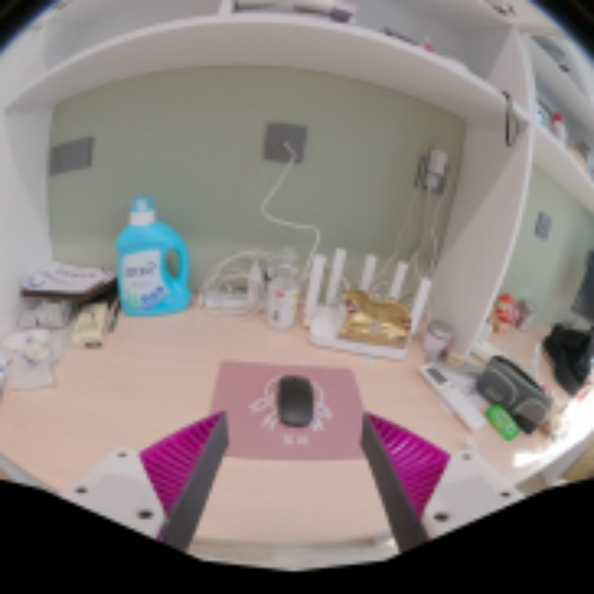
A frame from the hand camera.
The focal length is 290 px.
> Point (200, 363) — depth?
51.5 cm
> Point (471, 249) — depth?
59.4 cm
> Point (425, 122) — depth?
56.3 cm
> Point (318, 249) — depth?
71.4 cm
> Point (148, 380) — depth?
45.1 cm
> Point (282, 386) — depth?
47.2 cm
